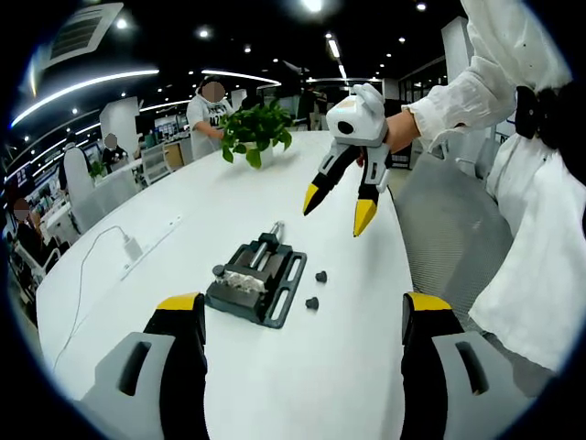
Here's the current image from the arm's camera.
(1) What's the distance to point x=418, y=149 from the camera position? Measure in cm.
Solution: Roughly 240.6 cm
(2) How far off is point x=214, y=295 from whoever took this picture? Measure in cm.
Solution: Roughly 23.0 cm
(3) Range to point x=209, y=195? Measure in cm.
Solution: Roughly 63.5 cm
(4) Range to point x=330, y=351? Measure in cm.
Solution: Roughly 19.3 cm
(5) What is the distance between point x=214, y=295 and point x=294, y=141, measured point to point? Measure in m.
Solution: Roughly 1.331 m
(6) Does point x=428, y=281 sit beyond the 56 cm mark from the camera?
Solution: No
